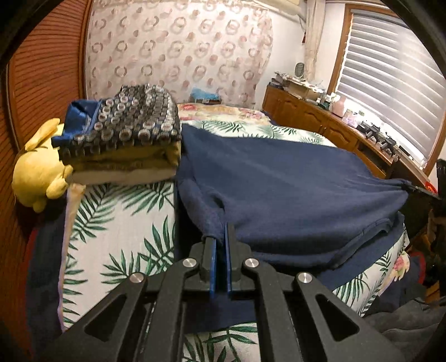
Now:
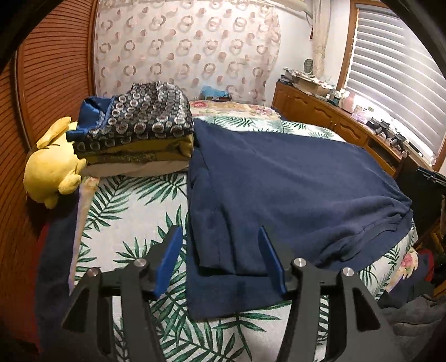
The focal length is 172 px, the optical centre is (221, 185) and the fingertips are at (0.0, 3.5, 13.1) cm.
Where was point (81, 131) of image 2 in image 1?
[66, 137]
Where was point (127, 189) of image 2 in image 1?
[113, 198]
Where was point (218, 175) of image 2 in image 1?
[207, 182]
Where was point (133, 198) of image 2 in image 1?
[119, 208]
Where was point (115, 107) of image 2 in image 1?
[102, 111]
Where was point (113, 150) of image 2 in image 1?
[98, 158]
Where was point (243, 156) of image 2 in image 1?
[232, 162]
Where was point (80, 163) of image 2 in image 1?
[67, 168]
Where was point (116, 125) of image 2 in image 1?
[102, 131]
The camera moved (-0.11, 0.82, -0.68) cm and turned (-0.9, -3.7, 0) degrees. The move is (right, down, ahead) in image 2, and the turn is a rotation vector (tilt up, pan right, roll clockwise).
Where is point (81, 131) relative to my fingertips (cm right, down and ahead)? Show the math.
In image 1: (66, 137)
Lens distortion: too large to triangulate
Depth: about 16.0 cm
Right of the camera: about -18.3 cm
Down from the camera: about -7.0 cm
From the fingertips = (right, down, depth) - fingertips = (-18.3, -7.0, 16.0) - (0.0, 3.5, 13.1) = (-18.3, -10.5, 2.9) cm
Would the fingertips close on that exact spot? no
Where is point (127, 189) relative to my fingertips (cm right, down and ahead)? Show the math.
In image 1: (113, 198)
Lens distortion: too large to triangulate
Depth: about 20.8 cm
Right of the camera: about -12.8 cm
Down from the camera: about 0.6 cm
From the fingertips = (right, down, depth) - fingertips = (-12.8, 0.6, 20.8) - (0.0, 3.5, 13.1) = (-12.8, -2.9, 7.7) cm
Would the fingertips close on that exact spot? no
